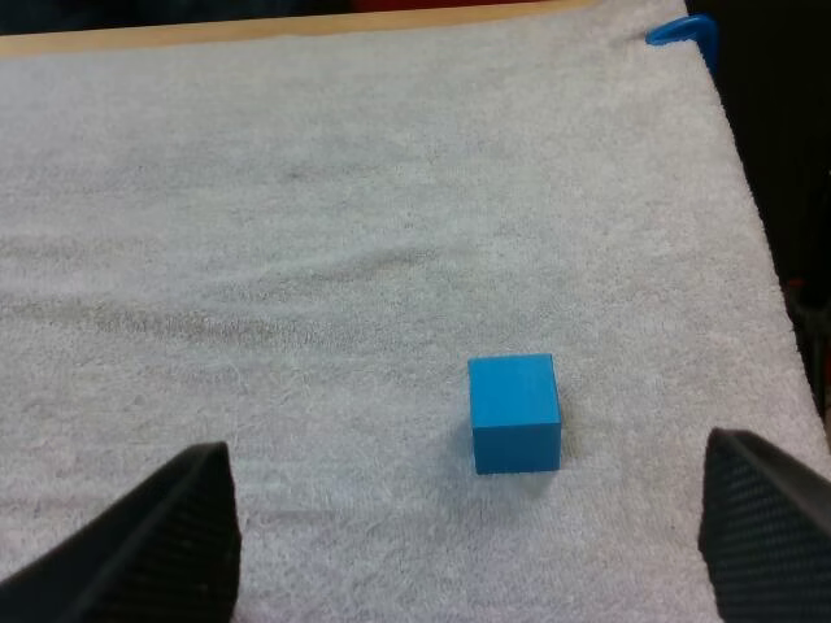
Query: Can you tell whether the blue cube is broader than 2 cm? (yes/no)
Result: yes
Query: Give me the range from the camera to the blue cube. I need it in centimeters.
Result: 33.7
